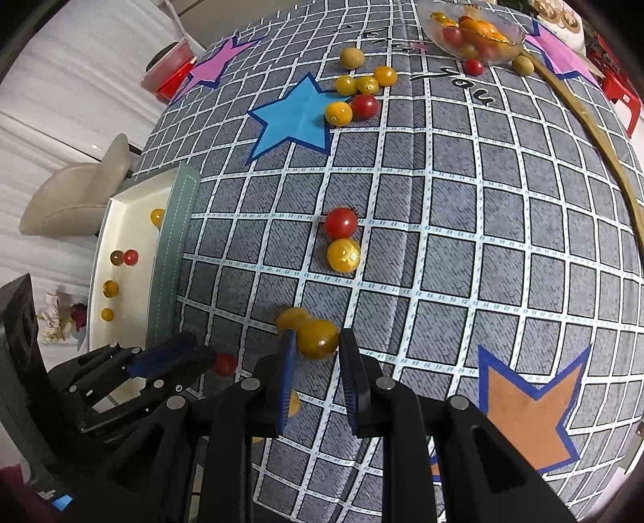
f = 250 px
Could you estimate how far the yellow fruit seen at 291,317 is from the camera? 6.1 in or so.
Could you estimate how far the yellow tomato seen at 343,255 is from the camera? 5.9 in or so.
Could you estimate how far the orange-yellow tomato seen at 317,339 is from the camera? 4.7 in or so.
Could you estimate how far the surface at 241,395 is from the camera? 2.8 in or so.
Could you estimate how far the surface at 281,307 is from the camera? 7.1 in or so.
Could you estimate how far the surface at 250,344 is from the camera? 7.3 in or so.
